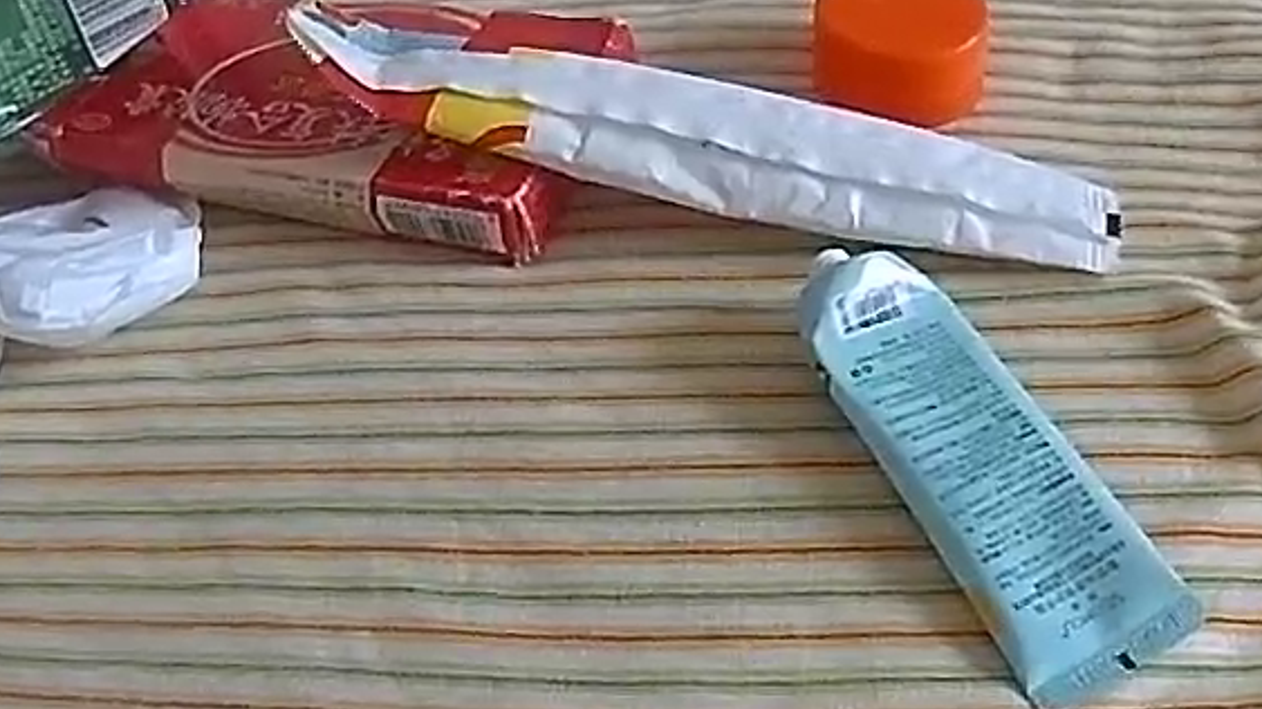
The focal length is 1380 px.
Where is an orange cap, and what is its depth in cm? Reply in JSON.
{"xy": [902, 41], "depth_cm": 33.0}
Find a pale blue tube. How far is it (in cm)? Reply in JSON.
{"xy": [987, 485], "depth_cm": 25.2}
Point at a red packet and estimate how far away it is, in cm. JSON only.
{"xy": [303, 149], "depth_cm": 32.2}
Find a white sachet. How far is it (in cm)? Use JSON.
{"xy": [819, 160], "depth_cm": 30.3}
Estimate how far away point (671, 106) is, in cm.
30.7
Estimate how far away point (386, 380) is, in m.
0.294
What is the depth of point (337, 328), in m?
0.306
